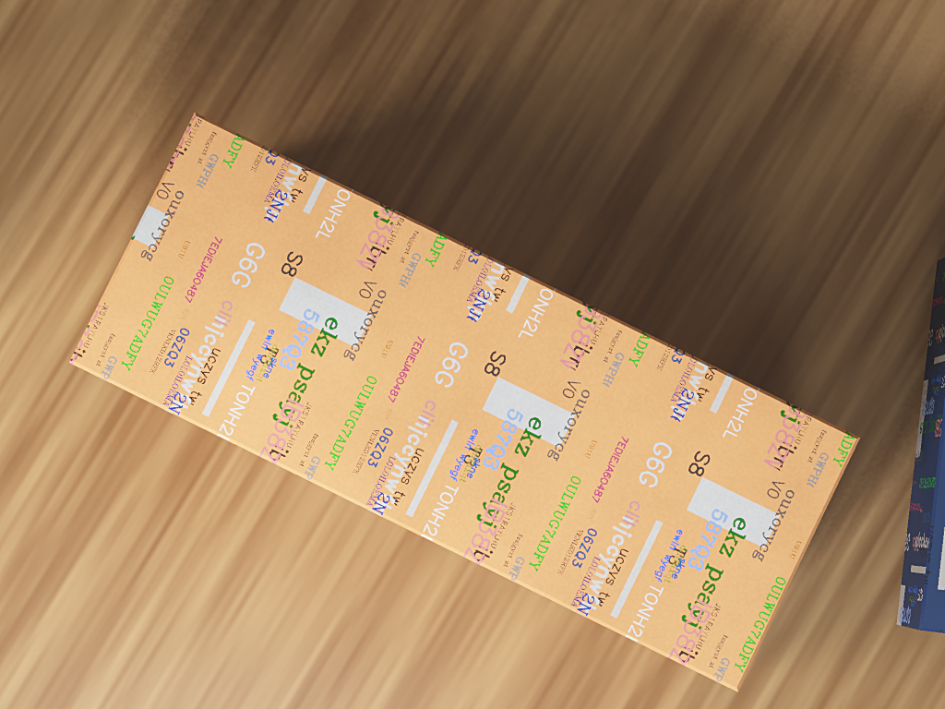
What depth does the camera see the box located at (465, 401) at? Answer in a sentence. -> I'd say 57.5 centimeters.
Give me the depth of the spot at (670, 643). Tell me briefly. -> 57.2 centimeters.
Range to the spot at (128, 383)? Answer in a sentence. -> I'd estimate 57.6 centimeters.
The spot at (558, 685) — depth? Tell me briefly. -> Depth: 66.8 centimeters.
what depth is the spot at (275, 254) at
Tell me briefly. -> Looks like 57.8 centimeters.
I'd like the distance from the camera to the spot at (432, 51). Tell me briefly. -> 67.9 centimeters, roughly.
